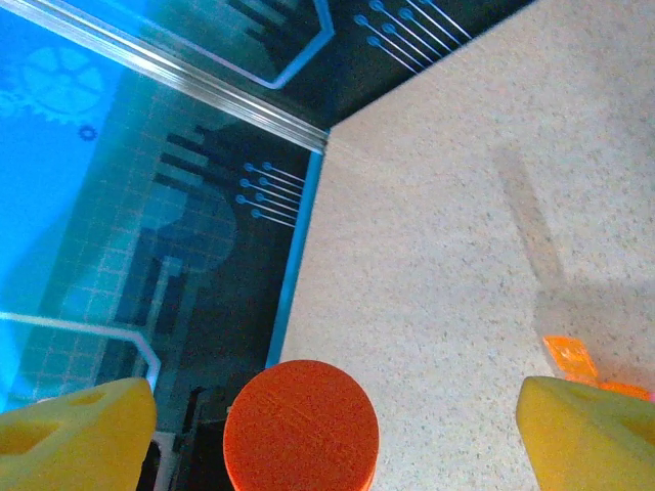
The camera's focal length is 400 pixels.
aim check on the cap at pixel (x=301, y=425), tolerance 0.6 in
no

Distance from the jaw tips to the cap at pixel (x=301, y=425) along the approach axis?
around 2.4 cm

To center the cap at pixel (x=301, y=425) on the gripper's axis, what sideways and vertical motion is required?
left: 1.1 cm; down: 3.7 cm

